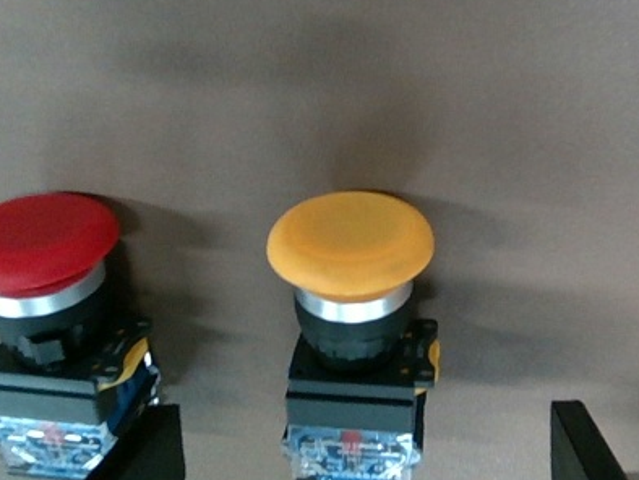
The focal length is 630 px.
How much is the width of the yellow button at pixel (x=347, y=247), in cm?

Looks like 3.7 cm.

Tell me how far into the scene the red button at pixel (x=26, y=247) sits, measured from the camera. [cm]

Somewhere near 14.7 cm.

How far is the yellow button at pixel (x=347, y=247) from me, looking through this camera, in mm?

About 141 mm.

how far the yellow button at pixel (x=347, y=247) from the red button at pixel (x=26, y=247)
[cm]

That's roughly 7.7 cm.

